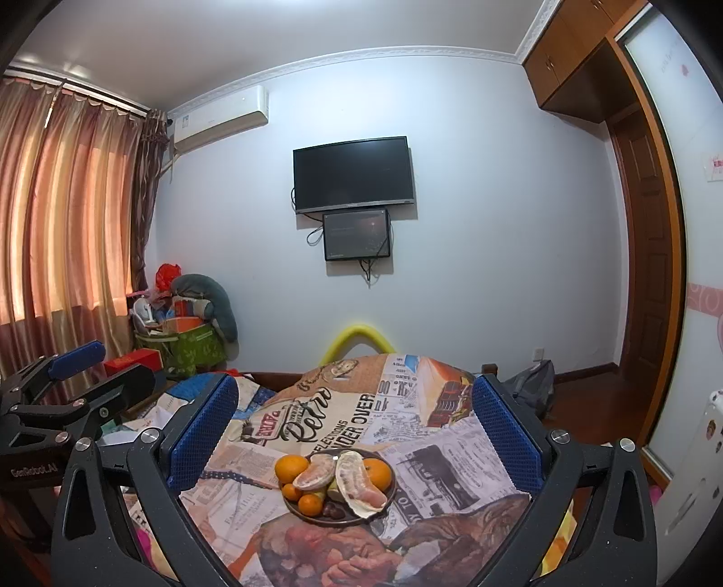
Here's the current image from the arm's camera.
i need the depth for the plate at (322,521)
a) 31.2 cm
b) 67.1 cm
a) 31.2 cm
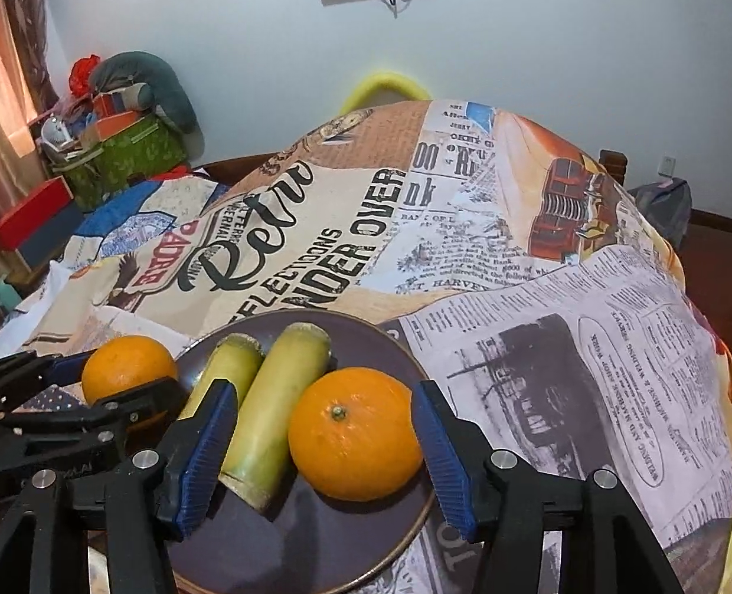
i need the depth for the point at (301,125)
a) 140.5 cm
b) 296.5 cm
a) 140.5 cm
